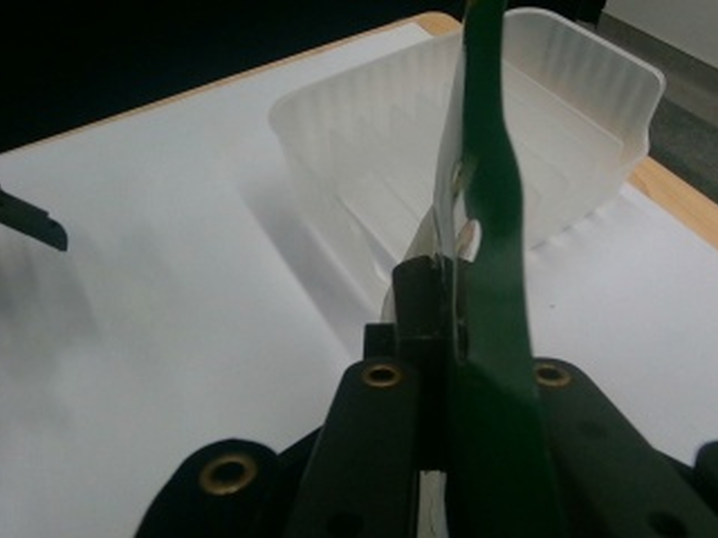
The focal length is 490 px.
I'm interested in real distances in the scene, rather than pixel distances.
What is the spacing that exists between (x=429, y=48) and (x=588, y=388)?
320mm

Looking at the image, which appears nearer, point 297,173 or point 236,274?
point 297,173

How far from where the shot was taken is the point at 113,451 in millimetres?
278

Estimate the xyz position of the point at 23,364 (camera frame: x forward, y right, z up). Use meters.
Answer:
(0.314, -0.206, -0.059)

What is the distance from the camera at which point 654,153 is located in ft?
4.197

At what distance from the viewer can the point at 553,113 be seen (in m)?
0.336

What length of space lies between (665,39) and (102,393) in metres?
1.780

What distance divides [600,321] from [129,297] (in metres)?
0.310

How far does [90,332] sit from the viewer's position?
0.323 m

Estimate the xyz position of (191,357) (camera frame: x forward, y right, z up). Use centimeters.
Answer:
(30.8, -10.2, -5.5)

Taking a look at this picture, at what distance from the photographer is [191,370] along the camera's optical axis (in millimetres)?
303

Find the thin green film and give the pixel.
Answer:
(494,279)

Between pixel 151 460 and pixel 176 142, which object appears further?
pixel 176 142

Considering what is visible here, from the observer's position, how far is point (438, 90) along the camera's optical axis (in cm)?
36.4

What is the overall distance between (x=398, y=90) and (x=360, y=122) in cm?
3.6

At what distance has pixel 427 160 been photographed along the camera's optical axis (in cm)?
39.0

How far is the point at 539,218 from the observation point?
30.3 centimetres

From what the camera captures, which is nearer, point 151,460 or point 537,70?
point 151,460
